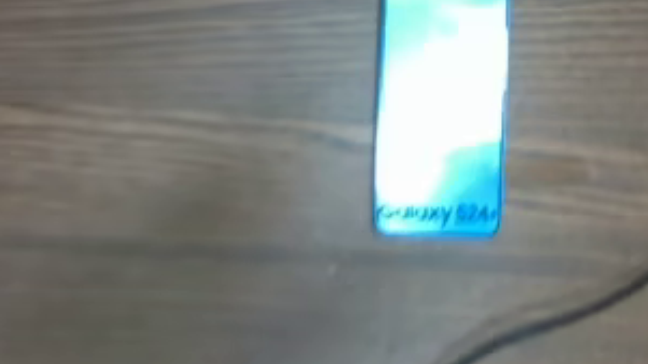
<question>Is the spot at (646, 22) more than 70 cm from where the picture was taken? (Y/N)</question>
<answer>N</answer>
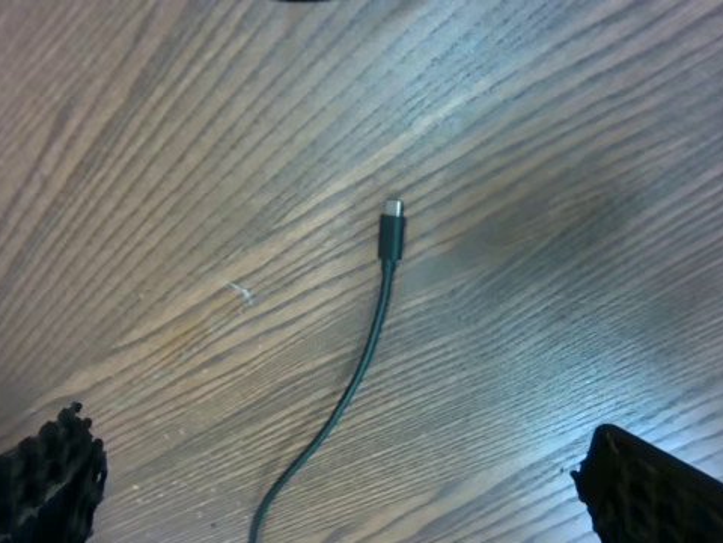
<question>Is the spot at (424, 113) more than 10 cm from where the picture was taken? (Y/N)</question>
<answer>Y</answer>
